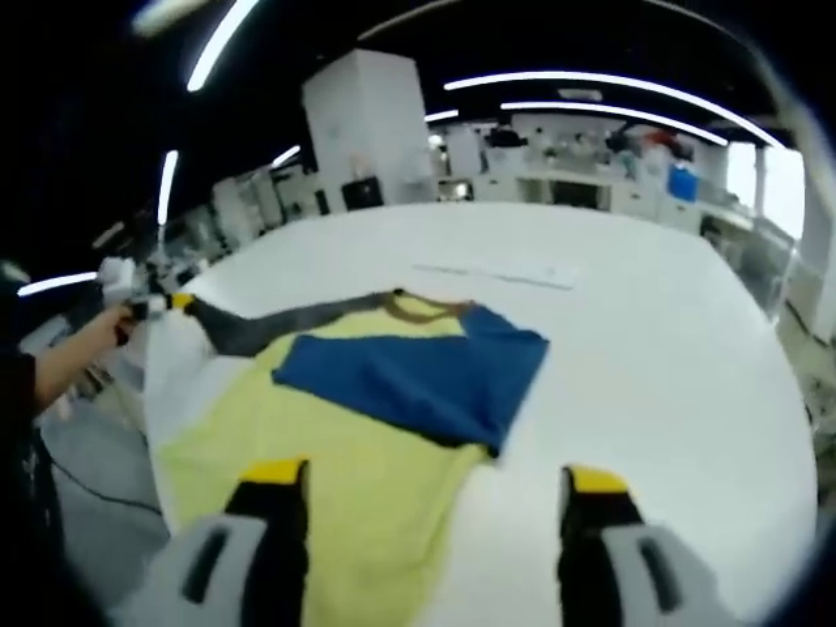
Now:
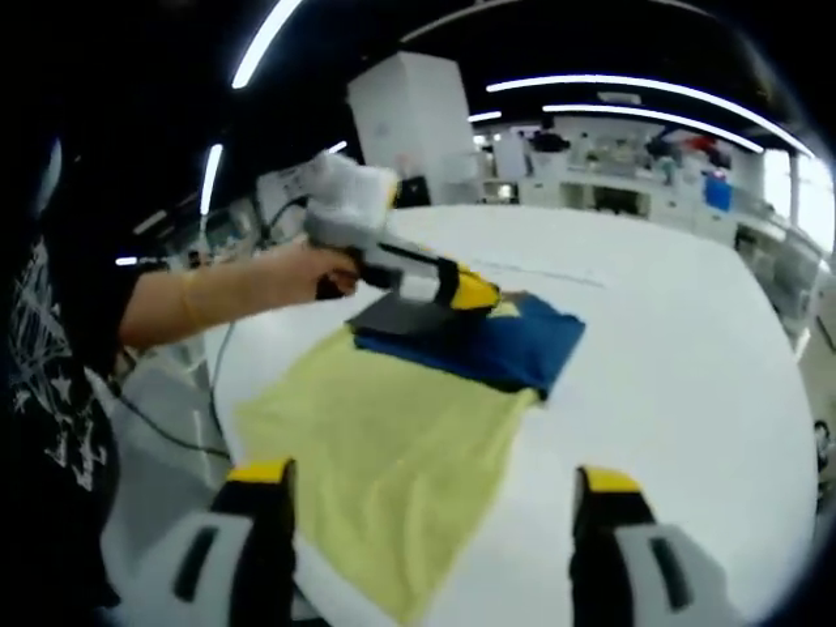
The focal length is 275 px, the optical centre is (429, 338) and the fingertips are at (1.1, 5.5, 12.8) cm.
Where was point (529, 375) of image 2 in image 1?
[476, 423]
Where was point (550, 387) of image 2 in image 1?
[503, 435]
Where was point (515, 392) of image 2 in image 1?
[458, 444]
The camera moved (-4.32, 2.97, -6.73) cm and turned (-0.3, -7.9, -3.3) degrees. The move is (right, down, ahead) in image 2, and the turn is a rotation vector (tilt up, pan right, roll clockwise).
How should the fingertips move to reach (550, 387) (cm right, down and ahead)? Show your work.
Match in image 1: (503, 435)
Lens distortion: small
Without the rotation = (503, 435) rotated by (0.3, 7.9, 3.3) degrees = (539, 443)
Shift in y = 443 − 387 = 56 px
Pixels from centre = 443 − 338 = 105 px
Depth = (focal length × move down − pixels from centre × move ahead) / shift = (275 × 2.97 − 105 × (-6.73)) / 56 = (816.75 − (-706.65)) / 56 = 1523.4 / 56 = 27.2 cm
Right of the camera ≈ 13.0 cm
Down from the camera ≈ 5.3 cm
From the fingertips = (right, down, depth) − fingertips = (13.0, 5.3, 27.2) − (1.1, 5.5, 12.8) = (11.9, -0.2, 14.4) cm
Between the fingers? no
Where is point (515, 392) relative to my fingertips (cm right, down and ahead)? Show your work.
Match in image 1: (458, 444)
Lens distortion: small
Without the rotation = (458, 444) rotated by (0.3, 7.9, 3.3) degrees = (491, 447)
Shift in y = 447 − 392 = 55 px
Pixels from centre = 447 − 338 = 109 px
Depth = (focal length × move down − pixels from centre × move ahead) / shift = (275 × 2.97 − 109 × (-6.73)) / 55 = (816.75 − (-733.57)) / 55 = 1550.32 / 55 = 28.2 cm
Right of the camera ≈ 9.2 cm
Down from the camera ≈ 5.9 cm
From the fingertips = (right, down, depth) − fingertips = (9.2, 5.9, 28.2) − (1.1, 5.5, 12.8) = (8.1, 0.4, 15.4) cm
Between the fingers? no
